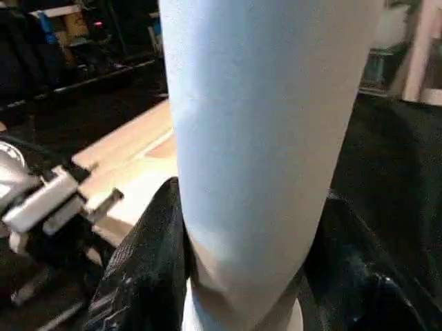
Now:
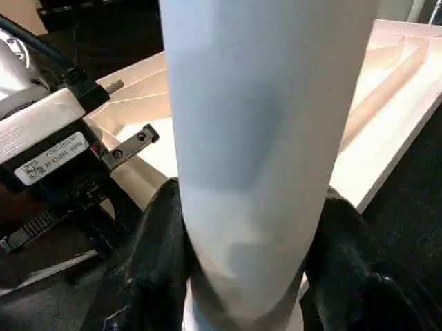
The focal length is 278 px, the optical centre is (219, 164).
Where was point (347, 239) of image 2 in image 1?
on the gripper
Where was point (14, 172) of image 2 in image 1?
[27, 236]
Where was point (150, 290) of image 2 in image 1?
on the gripper
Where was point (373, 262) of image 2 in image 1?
on the gripper
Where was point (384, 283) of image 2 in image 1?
on the gripper
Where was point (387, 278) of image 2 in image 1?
on the gripper
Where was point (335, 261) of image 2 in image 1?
on the gripper
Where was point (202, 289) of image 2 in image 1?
on the gripper
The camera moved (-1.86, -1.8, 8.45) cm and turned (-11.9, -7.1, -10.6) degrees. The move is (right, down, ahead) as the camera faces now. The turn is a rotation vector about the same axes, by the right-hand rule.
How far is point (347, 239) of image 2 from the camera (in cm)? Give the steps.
In image 1: it moves with the camera, so can't triangulate
Estimated depth ≈ 6.4 cm
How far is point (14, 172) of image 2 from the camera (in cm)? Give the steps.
In image 1: (27, 236)
Lens distortion: small
Corrected for the turn = (27, 236) rotated by (11.9, 7.1, 10.6) degrees = (73, 144)
Shift in x = 73 - 14 = 59 px
Pixels from centre = 73 - 219 = -146 px
Depth = (focal length · move right - pixels from centre · move ahead) / shift = (278 · (-1.86) - (-146) · 8.45) / 59 = (-517.08 - (-1233.7)) / 59 = 716.62 / 59 = 12.1 cm
